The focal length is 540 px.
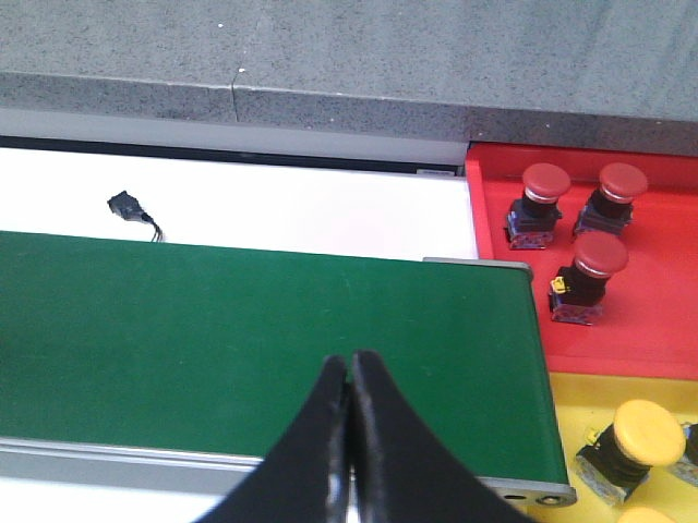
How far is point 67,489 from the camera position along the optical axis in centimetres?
34.4

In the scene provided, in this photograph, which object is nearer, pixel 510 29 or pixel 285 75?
pixel 285 75

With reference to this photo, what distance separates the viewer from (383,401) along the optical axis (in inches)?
3.54

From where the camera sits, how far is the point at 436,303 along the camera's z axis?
36.5 centimetres

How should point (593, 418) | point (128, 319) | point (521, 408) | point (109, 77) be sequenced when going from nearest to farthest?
point (521, 408), point (128, 319), point (593, 418), point (109, 77)

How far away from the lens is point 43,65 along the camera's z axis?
487mm

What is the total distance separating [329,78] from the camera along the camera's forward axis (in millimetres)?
493

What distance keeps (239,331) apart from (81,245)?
0.138 m

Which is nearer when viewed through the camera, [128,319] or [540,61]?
[128,319]

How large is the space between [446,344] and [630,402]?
4.29 inches

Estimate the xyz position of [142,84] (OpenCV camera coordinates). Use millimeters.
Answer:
(-181, -146, 480)

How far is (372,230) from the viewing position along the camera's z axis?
502mm

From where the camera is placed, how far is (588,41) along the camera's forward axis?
553mm

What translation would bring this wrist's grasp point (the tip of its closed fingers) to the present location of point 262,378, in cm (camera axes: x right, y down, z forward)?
(-5.4, 4.7, 21.0)

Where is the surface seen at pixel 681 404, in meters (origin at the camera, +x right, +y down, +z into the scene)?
(0.237, 0.111, 0.384)

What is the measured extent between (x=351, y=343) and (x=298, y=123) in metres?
0.243

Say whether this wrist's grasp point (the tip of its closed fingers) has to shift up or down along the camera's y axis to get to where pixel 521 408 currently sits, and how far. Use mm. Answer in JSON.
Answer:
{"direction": "down", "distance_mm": 62}

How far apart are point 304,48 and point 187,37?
116mm

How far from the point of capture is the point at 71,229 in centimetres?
49.0

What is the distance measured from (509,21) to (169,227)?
41.3 centimetres

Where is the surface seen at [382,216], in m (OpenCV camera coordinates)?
(0.035, -0.031, 0.515)

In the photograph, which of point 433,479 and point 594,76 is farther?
point 594,76

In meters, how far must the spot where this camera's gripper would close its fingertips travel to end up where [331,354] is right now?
0.225

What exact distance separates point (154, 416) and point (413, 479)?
0.906ft

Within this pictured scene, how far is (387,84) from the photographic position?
0.490 meters

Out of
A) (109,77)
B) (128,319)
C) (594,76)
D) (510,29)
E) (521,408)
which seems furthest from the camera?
(510,29)

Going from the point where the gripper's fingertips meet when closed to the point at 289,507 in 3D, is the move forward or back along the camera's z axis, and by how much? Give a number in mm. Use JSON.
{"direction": "back", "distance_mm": 54}
